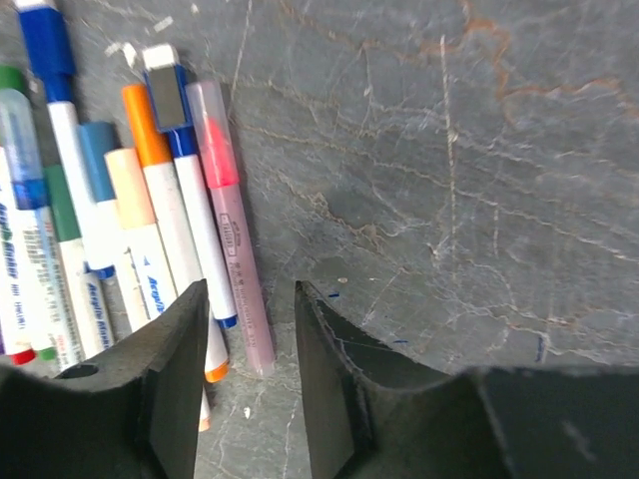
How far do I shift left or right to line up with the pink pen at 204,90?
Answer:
left 18mm
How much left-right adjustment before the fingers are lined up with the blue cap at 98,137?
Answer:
left 59mm
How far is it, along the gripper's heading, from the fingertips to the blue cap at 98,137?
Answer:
54mm
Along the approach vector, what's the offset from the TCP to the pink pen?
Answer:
62mm
